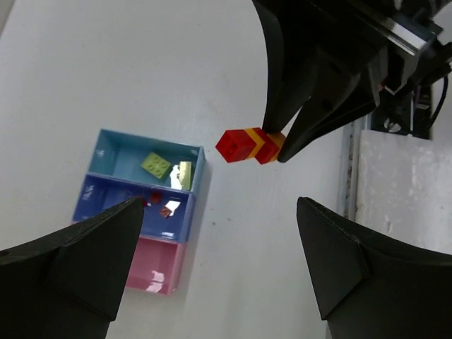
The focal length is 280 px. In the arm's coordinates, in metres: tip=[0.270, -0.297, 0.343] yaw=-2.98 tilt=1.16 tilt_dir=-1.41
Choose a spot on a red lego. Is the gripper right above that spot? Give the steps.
Red lego: pixel (236, 145)
Where the gripper would land: (223, 235)
Error right in the picture: about 0.012 m
Error up in the picture: about 0.042 m
Picture right, in the arm's axes = (cos(yaw), sin(yaw)) = (cos(-2.98), sin(-2.98)) = (-0.987, -0.161)
Picture up, in the arm's axes = (-sin(yaw), cos(yaw)) = (0.161, -0.987)
Move = error right * picture right + error up * picture up = 0.012 * (-0.987, -0.161) + 0.042 * (0.161, -0.987) = (-0.005, -0.043) m
Target = tip + move = (0.270, -0.297) + (-0.005, -0.043) = (0.265, -0.340) m
Distance to move = sqrt((-0.005)^2 + (-0.043)^2) = 0.043 m
Lined up (within 0.02 m)? 0.043 >= 0.02, so no
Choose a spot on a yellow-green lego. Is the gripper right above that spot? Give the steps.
Yellow-green lego: pixel (154, 164)
Where the gripper would land: (223, 235)
Error right in the picture: about -0.118 m
Error up in the picture: about 0.116 m
Picture right, in the arm's axes = (cos(yaw), sin(yaw)) = (cos(-2.98), sin(-2.98)) = (-0.987, -0.161)
Picture up, in the arm's axes = (-sin(yaw), cos(yaw)) = (0.161, -0.987)
Move = error right * picture right + error up * picture up = -0.118 * (-0.987, -0.161) + 0.116 * (0.161, -0.987) = (0.135, -0.095) m
Target = tip + move = (0.270, -0.297) + (0.135, -0.095) = (0.405, -0.392) m
Distance to move = sqrt(0.135^2 + (-0.095)^2) = 0.165 m
Lined up (within 0.02 m)? 0.165 >= 0.02, so no
